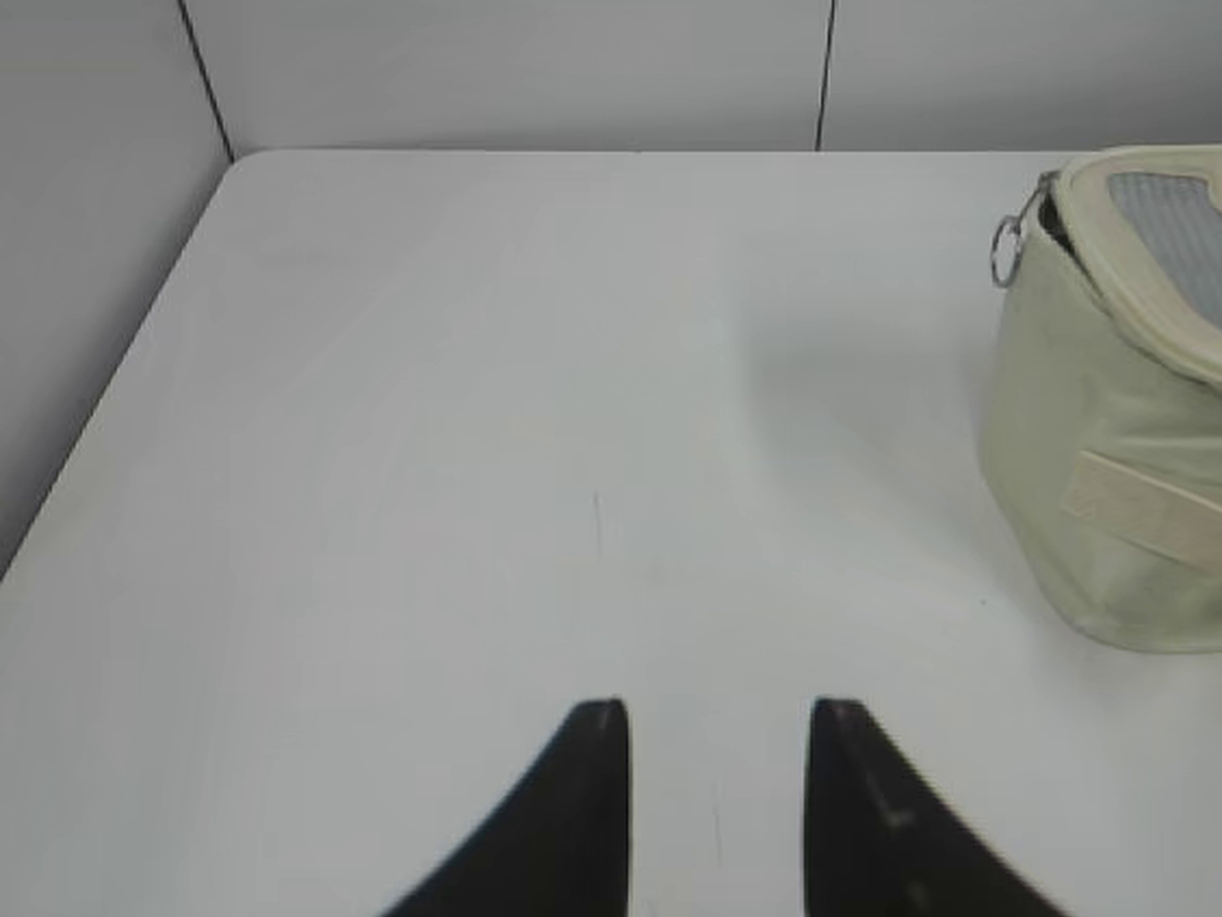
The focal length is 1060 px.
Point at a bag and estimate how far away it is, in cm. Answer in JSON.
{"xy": [1171, 480], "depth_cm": 33.7}
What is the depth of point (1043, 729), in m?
0.387
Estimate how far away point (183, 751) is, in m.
0.374
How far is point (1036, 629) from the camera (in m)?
0.418
